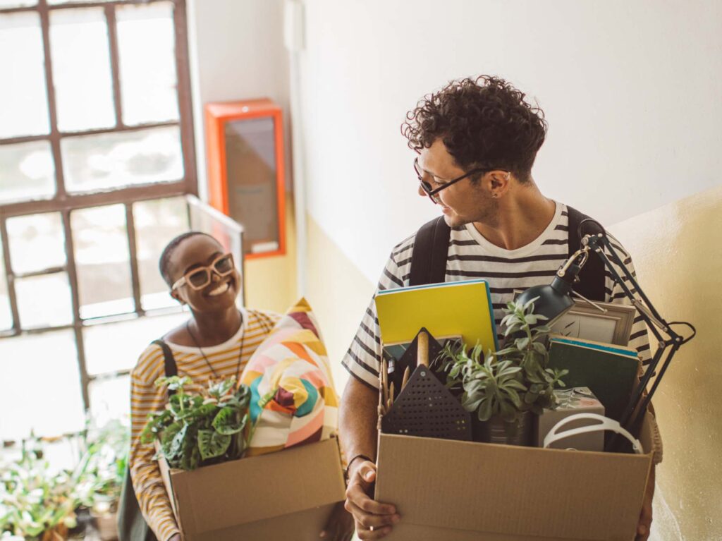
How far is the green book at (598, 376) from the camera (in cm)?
122.0
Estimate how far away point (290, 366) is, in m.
1.953
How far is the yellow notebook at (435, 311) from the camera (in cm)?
127.3
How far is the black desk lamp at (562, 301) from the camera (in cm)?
124.4
